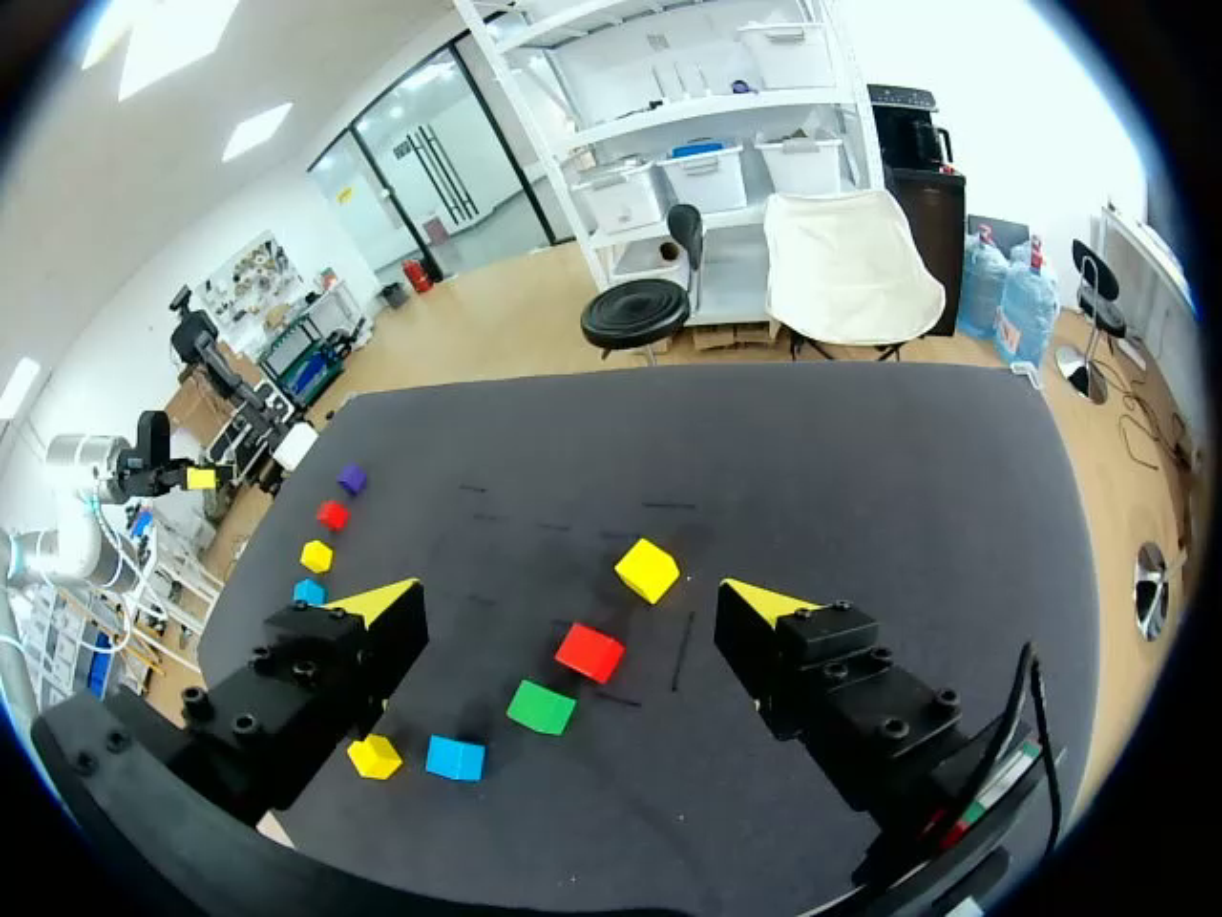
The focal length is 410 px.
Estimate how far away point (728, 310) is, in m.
1.467
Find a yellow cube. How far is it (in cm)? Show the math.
Position in the image: (646, 570)
Opposite edges: (631, 589), (665, 550)
Apparent span = √((665 − 631)² + (589 − 550)²) = 52 px
True span ≈ 3.5 cm
Distance = focal length × true span ÷ apparent span = 410 × 3.5 ÷ 52 = 27.6 cm
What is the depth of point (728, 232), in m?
1.915
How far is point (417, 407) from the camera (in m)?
0.622
